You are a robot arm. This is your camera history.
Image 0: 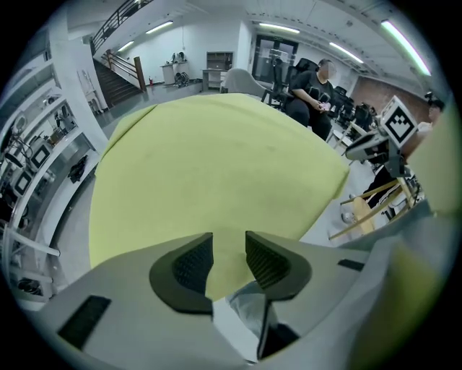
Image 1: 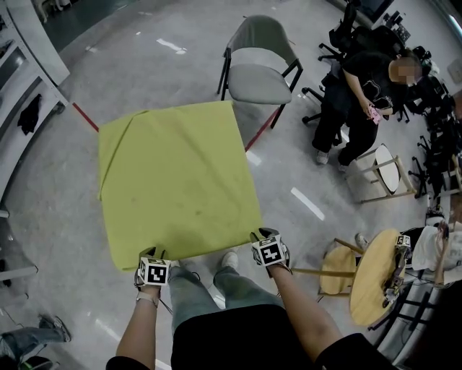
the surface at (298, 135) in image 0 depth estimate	0.220 metres
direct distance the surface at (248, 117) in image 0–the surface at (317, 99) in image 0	1.350 metres
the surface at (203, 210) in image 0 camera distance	0.125 metres
